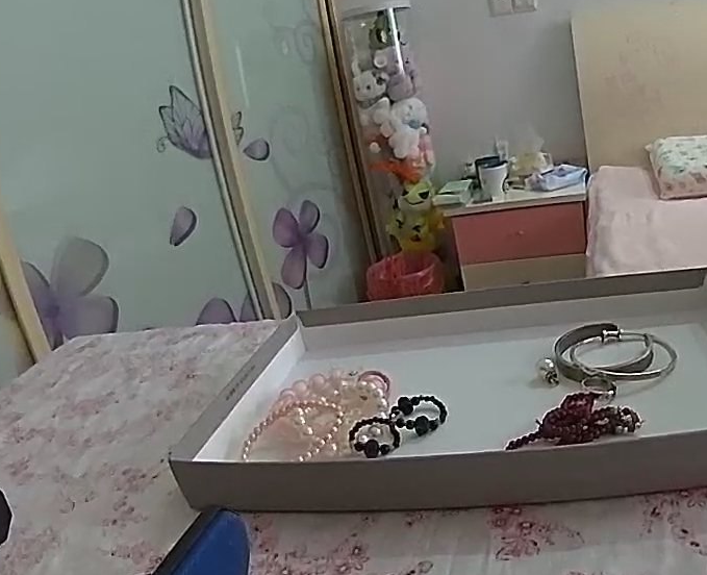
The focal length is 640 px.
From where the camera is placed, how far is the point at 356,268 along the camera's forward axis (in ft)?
8.04

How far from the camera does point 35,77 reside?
113.0 cm

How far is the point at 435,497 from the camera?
0.29 meters

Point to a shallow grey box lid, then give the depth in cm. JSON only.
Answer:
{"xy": [477, 479], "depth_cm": 28.3}

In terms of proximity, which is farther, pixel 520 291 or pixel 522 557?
pixel 520 291

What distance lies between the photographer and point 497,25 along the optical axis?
2.15 metres

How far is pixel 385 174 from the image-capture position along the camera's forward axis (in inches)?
90.42

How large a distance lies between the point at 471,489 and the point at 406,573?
0.05 meters

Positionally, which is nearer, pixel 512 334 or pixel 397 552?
pixel 397 552

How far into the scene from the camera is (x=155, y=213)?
1.48 meters

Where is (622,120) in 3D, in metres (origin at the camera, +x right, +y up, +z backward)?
(0.901, 0.592, -2.029)

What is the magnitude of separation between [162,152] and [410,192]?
40.04 inches

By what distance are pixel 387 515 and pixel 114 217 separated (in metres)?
1.21

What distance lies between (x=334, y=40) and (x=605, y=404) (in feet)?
7.42

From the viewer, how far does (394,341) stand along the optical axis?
49.4cm

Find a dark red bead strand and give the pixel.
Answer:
(581,422)

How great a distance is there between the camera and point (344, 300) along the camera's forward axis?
2318 mm

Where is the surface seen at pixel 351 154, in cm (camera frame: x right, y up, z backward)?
(-1.9, 50.9, -245.9)

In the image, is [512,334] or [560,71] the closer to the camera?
[512,334]
